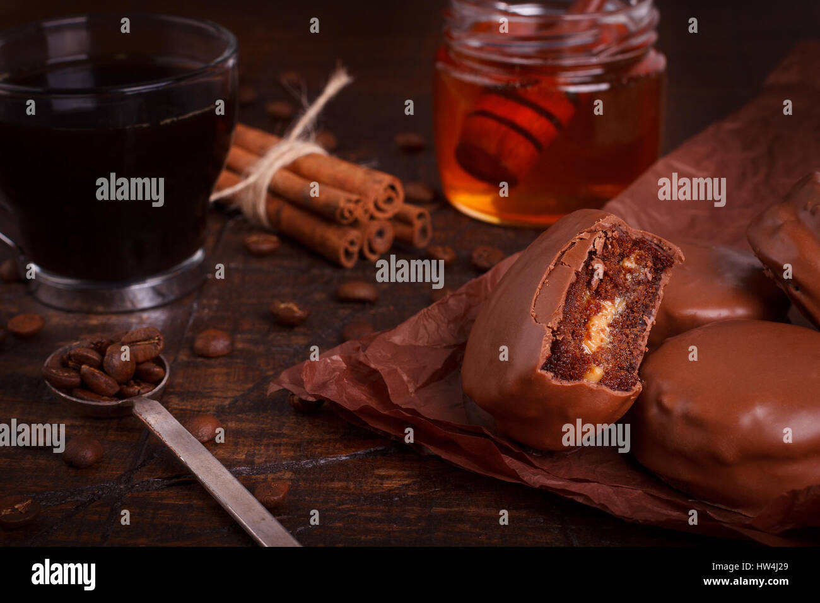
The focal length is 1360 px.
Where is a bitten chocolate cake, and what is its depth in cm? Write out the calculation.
Pixel: (568, 327)
Edges: (503, 431), (632, 229)
Size in the image = √((632 − 503)² + (431 − 229)²) = 240 px
True size ≈ 6.1 cm
Distance = focal length × true size ÷ size in the image = 1360 × 6.1 ÷ 240 = 34.6 cm
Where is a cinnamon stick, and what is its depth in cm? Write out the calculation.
Pixel: (332, 171)
Edges: (235, 132), (402, 201)
Size in the image = √((402 − 235)² + (201 − 132)²) = 181 px
True size ≈ 6.2 cm
Distance = focal length × true size ÷ size in the image = 1360 × 6.2 ÷ 181 = 46.6 cm
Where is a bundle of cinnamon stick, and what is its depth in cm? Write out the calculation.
Pixel: (330, 202)
Edges: (229, 158), (427, 243)
Size in the image = √((427 − 229)² + (243 − 158)²) = 215 px
True size ≈ 7.4 cm
Distance = focal length × true size ÷ size in the image = 1360 × 7.4 ÷ 215 = 46.8 cm
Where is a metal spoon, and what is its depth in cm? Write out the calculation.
Pixel: (188, 458)
Edges: (58, 351), (299, 545)
Size in the image = √((299 − 58)² + (545 − 351)²) = 309 px
True size ≈ 7.9 cm
Distance = focal length × true size ÷ size in the image = 1360 × 7.9 ÷ 309 = 34.8 cm
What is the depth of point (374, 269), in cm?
46.1
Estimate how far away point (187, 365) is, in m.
0.402
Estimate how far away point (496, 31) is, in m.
0.468
